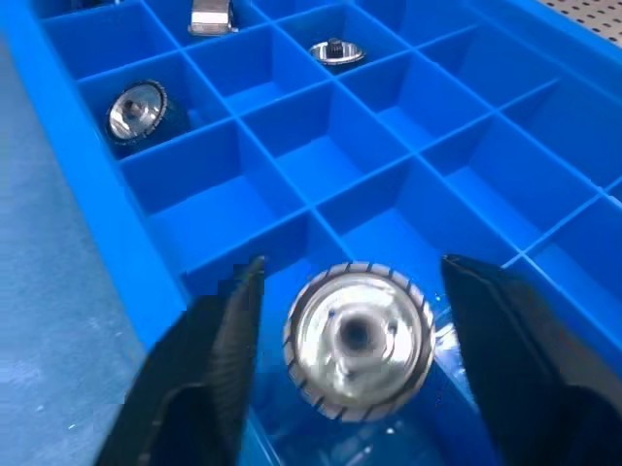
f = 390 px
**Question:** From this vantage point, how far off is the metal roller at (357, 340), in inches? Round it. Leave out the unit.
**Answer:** 4

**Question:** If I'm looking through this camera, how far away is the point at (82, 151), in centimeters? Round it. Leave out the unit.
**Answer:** 13

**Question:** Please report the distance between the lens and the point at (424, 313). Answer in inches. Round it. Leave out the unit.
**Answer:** 4

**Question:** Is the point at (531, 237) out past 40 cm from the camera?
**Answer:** No.

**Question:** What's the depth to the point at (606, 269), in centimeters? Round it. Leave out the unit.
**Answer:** 16

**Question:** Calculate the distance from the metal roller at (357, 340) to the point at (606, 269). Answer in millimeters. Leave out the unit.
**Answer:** 127

